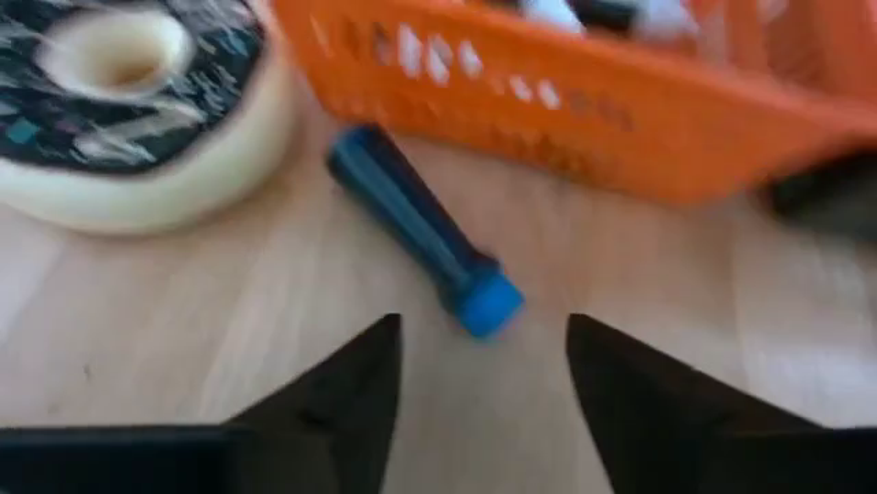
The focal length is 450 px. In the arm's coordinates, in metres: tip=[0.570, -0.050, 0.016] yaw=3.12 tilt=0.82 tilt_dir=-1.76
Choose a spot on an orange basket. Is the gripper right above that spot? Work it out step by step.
Orange basket: at (589, 95)
Where the gripper would land: (481, 330)
Error right in the image ≈ 0.019 m
Error up in the image ≈ 0.045 m
Image right, in the arm's axes = (cos(yaw), sin(yaw)) = (cos(3.12), sin(3.12)) = (-1.000, 0.022)
Image up, in the arm's axes = (-sin(yaw), cos(yaw)) = (-0.022, -1.000)
Move = error right × image right + error up × image up = 0.019 × (-1.000, 0.022) + 0.045 × (-0.022, -1.000) = (-0.020, -0.045) m
New position = tip + move = (0.570, -0.050) + (-0.020, -0.045) = (0.550, -0.095) m
Distance to move = √((-0.020)² + (-0.045)²) = 0.049 m
Lined up (within 0.02 m)? 0.049 ≥ 0.02, so no
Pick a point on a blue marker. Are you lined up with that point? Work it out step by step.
Blue marker: at (426, 229)
Where the gripper would land: (481, 330)
Error right in the image ≈ -0.015 m
Error up in the image ≈ 0.024 m
Image right, in the arm's axes = (cos(yaw), sin(yaw)) = (cos(3.12), sin(3.12)) = (-1.000, 0.022)
Image up, in the arm's axes = (-sin(yaw), cos(yaw)) = (-0.022, -1.000)
Move = error right × image right + error up × image up = -0.015 × (-1.000, 0.022) + 0.024 × (-0.022, -1.000) = (0.014, -0.024) m
New position = tip + move = (0.570, -0.050) + (0.014, -0.024) = (0.584, -0.074) m
Distance to move = √(0.014² + (-0.024)²) = 0.028 m
Lined up (within 0.02 m)? 0.028 ≥ 0.02, so no
